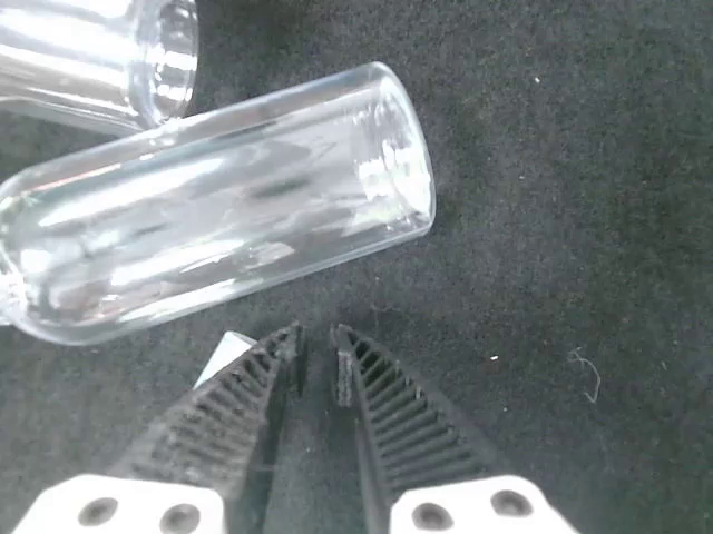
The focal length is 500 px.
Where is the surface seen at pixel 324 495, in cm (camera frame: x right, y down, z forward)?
(-0.7, 6.3, 13.5)

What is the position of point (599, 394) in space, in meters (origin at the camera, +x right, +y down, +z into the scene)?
(0.070, 0.037, 0.141)

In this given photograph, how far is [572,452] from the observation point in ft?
0.46

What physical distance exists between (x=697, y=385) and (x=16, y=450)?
0.608ft

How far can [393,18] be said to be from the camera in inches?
5.63

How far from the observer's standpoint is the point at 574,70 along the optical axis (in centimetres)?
14.5

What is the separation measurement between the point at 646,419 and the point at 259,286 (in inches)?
4.46

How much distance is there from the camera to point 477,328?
140 millimetres

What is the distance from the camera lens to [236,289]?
132mm

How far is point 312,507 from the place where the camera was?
5.29 inches

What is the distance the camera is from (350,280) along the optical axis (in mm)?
139

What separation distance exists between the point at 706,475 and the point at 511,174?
0.331ft

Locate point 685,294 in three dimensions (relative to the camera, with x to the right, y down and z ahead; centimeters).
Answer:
(9.5, 1.0, 14.4)

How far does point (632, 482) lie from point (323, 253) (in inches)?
4.17

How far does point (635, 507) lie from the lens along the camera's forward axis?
139 mm

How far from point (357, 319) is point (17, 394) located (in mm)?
91

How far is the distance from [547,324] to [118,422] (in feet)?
0.39

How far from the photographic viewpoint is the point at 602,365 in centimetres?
14.2
